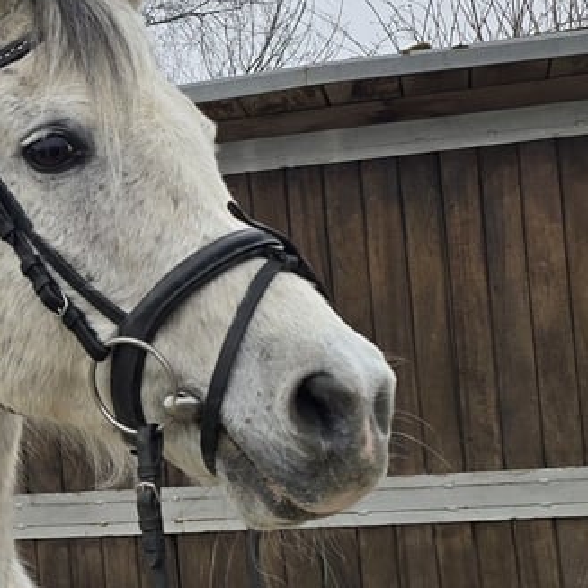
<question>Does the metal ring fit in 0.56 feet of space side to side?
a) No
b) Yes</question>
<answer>b)</answer>
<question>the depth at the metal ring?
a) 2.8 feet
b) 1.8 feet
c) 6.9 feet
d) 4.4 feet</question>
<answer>d)</answer>
